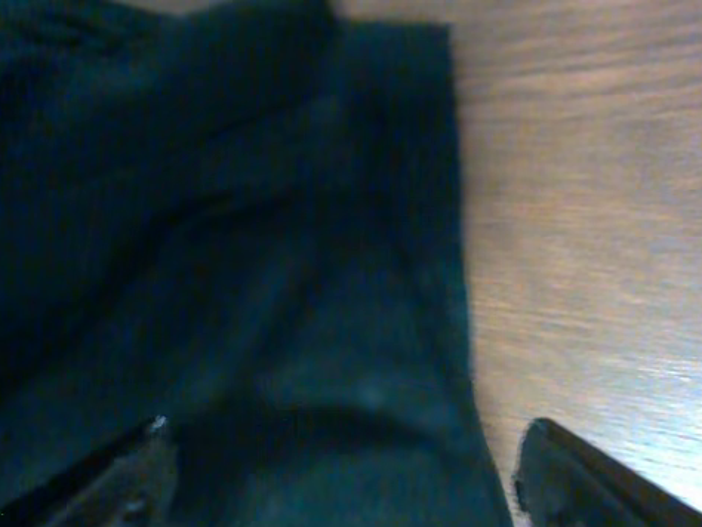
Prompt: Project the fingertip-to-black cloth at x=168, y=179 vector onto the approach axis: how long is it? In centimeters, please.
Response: Approx. 12.9 cm.

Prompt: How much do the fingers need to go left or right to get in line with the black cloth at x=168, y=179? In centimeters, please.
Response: About 7.7 cm left, I think.

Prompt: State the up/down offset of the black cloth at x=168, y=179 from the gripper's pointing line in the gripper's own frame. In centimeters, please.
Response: 1.9 cm up in the tool frame.

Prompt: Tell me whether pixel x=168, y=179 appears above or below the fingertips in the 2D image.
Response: Pixel x=168, y=179 appears above the fingertips in the 2D image.

